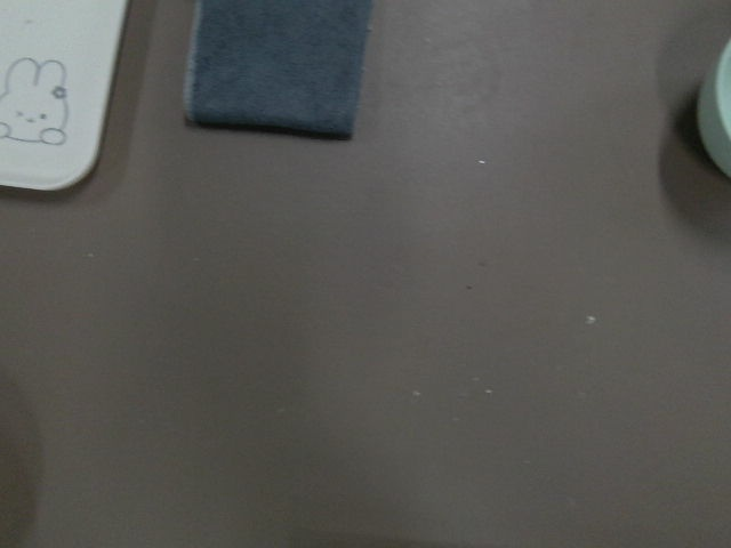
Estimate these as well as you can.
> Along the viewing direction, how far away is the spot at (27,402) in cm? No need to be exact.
36 cm
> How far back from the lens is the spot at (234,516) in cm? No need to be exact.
36 cm
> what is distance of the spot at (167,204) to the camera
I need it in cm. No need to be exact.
38 cm
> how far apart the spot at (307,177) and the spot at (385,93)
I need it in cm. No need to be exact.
9 cm
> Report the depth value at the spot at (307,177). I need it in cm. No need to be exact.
38 cm
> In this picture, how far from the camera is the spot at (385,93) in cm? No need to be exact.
39 cm
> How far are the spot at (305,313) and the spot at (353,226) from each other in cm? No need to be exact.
7 cm
